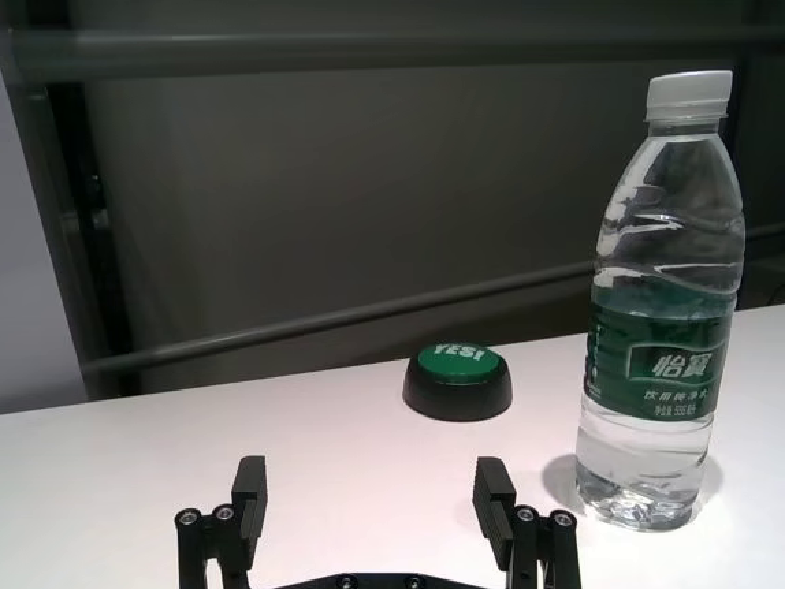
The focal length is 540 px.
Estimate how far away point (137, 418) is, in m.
0.428
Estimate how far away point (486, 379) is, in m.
0.392
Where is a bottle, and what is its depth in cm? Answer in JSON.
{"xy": [670, 245], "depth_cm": 23.9}
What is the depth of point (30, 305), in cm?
44.3
